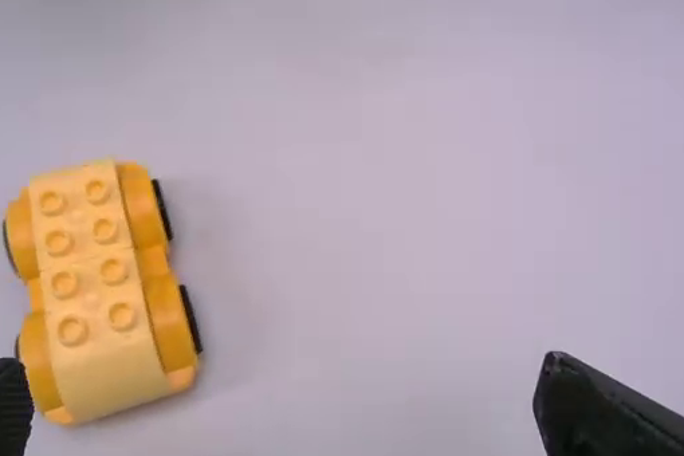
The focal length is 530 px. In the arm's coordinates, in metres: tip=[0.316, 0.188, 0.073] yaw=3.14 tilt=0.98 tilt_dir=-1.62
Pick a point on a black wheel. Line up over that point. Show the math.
Black wheel: pixel (156, 183)
Going straight down, the gripper lands at: (261, 441)
Offset right in the image ≈ -0.045 m
Offset up in the image ≈ 0.095 m
Image right, in the arm's axes = (cos(yaw), sin(yaw)) = (cos(3.14), sin(3.14)) = (-1.000, 0.002)
Image up, in the arm's axes = (-sin(yaw), cos(yaw)) = (-0.002, -1.000)
Move = offset right × image right + offset up × image up = -0.045 × (-1.000, 0.002) + 0.095 × (-0.002, -1.000) = (0.045, -0.095) m
New position = tip + move = (0.316, 0.188) + (0.045, -0.095) = (0.361, 0.093) m
Distance to move = √(0.045² + (-0.095)²) = 0.105 m
Lined up already (within 0.02 m)? 0.105 ≥ 0.02, so no
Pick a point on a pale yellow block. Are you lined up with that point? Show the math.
Pale yellow block: pixel (78, 205)
Going straight down, the gripper lands at: (261, 441)
Offset right in the image ≈ -0.068 m
Offset up in the image ≈ 0.073 m
Image right, in the arm's axes = (cos(yaw), sin(yaw)) = (cos(3.14), sin(3.14)) = (-1.000, 0.002)
Image up, in the arm's axes = (-sin(yaw), cos(yaw)) = (-0.002, -1.000)
Move = offset right × image right + offset up × image up = -0.068 × (-1.000, 0.002) + 0.073 × (-0.002, -1.000) = (0.068, -0.073) m
New position = tip + move = (0.316, 0.188) + (0.068, -0.073) = (0.384, 0.115) m
Distance to move = √(0.068² + (-0.073)²) = 0.100 m
Lined up (within 0.02 m)? 0.100 ≥ 0.02, so no
